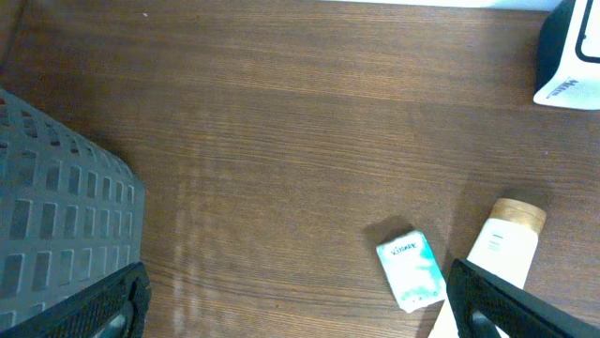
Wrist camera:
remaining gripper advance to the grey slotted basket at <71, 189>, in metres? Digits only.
0.154
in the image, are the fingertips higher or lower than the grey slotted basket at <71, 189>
lower
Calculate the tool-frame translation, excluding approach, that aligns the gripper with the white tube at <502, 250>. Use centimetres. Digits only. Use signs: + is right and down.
(21.3, 14.4)
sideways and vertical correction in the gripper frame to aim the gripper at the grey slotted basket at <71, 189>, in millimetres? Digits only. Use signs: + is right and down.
(-197, 57)
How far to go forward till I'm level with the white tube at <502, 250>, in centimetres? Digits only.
17.9
